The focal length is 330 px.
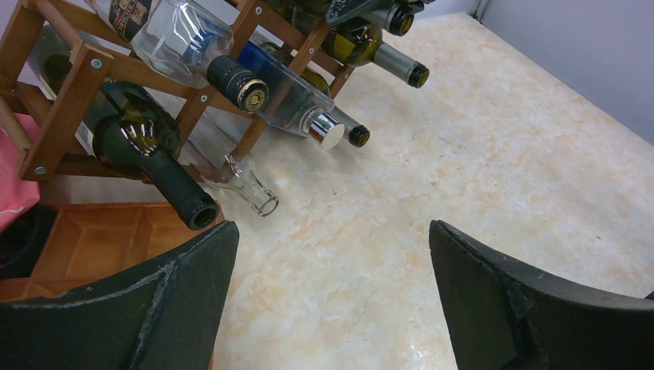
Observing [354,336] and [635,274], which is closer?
[354,336]

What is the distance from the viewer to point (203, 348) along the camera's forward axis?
0.110m

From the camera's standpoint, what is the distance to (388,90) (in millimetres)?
640

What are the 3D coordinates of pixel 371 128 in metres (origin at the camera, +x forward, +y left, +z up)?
(0.572, -0.067, 0.097)

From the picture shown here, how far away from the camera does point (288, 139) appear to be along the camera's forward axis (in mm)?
538

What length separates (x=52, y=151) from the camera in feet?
0.895

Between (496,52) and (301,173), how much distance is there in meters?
0.585

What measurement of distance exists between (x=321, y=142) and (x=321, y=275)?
0.543 ft

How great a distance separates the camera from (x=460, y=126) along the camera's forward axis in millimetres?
599

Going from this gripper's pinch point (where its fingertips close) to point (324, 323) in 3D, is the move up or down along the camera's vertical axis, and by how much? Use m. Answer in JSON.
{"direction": "down", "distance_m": 0.136}

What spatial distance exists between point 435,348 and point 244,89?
33.2cm

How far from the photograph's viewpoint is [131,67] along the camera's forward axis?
0.924 feet

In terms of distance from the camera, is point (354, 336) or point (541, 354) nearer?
point (541, 354)

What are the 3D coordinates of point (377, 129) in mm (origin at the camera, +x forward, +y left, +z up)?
(572, -77, 96)

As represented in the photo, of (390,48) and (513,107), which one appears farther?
(513,107)

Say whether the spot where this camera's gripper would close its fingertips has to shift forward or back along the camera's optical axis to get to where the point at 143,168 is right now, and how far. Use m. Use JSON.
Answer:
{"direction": "forward", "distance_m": 0.133}

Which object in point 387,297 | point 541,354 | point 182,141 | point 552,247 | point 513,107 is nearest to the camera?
point 541,354

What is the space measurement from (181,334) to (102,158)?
25.6 centimetres

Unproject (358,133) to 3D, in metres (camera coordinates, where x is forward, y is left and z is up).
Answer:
(0.433, -0.033, 0.067)

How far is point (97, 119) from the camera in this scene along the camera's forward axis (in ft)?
0.936

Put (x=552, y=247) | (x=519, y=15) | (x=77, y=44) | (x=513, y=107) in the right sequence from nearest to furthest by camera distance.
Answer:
1. (x=77, y=44)
2. (x=552, y=247)
3. (x=513, y=107)
4. (x=519, y=15)

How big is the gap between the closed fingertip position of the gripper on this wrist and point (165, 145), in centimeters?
21.5

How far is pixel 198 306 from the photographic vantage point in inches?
4.14

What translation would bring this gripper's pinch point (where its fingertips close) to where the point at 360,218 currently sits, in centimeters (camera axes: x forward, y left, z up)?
(31.1, -3.9, -2.7)

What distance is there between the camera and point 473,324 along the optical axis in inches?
4.03

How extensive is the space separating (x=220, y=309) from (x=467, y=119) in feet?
1.931

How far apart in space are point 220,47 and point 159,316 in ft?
0.843
